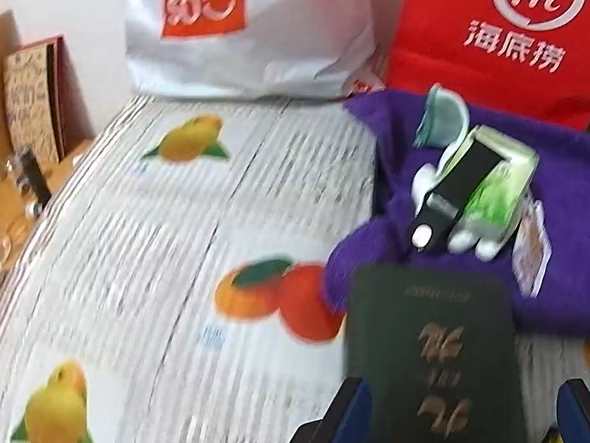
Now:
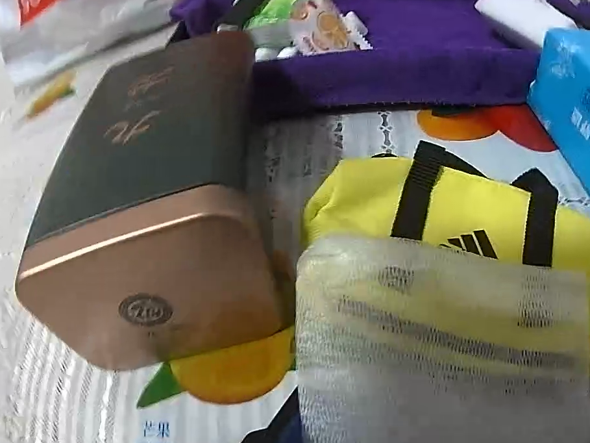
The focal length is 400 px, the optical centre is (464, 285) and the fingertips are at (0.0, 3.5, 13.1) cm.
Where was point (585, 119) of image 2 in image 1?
out of view
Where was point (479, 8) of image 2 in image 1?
out of view
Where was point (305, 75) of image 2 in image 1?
[527, 314]
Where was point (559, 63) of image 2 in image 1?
out of view
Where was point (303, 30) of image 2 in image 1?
[510, 232]
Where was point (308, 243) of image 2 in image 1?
out of view
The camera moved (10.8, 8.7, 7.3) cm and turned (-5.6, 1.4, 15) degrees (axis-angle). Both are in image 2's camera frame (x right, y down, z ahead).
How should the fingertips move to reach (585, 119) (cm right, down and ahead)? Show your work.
Match in image 1: out of view, so can't triangulate
Estimated depth ≈ 17.9 cm
Right of the camera ≈ 6.0 cm
Down from the camera ≈ -8.2 cm
Offset = (right, down, depth) − fingertips = (6.0, -8.2, 17.9) − (0.0, 3.5, 13.1) = (6.0, -11.7, 4.8) cm
Between the fingers? no
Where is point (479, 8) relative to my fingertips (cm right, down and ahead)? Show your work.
Match in image 1: out of view, so can't triangulate
Estimated depth ≈ 24.6 cm
Right of the camera ≈ 1.1 cm
Down from the camera ≈ -20.7 cm
Offset = (right, down, depth) − fingertips = (1.1, -20.7, 24.6) − (0.0, 3.5, 13.1) = (1.1, -24.2, 11.5) cm
Between the fingers? no
